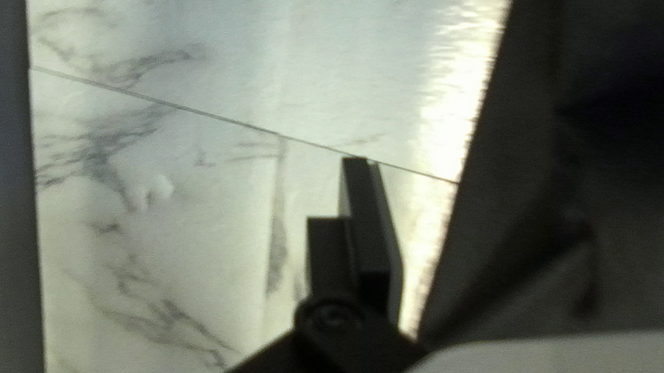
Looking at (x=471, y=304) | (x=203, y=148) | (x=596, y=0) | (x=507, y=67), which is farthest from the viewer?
(x=203, y=148)

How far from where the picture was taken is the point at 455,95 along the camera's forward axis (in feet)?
0.816

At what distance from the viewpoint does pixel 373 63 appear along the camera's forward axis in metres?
0.260

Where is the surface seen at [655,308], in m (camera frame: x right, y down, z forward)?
(0.102, 0.039, 0.227)

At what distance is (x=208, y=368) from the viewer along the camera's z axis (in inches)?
13.79

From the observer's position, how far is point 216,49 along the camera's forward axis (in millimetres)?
292

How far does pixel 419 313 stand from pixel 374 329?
0.185 meters

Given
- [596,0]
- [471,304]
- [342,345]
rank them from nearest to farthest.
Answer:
[342,345], [596,0], [471,304]

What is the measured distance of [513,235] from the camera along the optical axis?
0.802 feet

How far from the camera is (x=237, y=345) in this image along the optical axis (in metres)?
0.336

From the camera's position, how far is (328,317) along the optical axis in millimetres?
103

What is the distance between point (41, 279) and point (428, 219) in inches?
9.98

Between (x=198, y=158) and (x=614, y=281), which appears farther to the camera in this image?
(x=198, y=158)

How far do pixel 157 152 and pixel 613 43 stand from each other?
0.204m

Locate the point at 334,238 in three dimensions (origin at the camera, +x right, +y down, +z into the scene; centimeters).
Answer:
(0.0, 1.0, 12.8)

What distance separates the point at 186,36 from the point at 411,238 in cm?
13.0

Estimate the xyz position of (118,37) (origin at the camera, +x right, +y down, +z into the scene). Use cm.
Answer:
(-9.9, -7.0, 31.7)

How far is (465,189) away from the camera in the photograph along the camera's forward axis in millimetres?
251

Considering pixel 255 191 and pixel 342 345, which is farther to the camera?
pixel 255 191

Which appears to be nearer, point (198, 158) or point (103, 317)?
point (198, 158)

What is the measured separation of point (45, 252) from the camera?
0.388 meters

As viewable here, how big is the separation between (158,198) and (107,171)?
1.34 inches

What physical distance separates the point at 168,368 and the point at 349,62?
200 millimetres
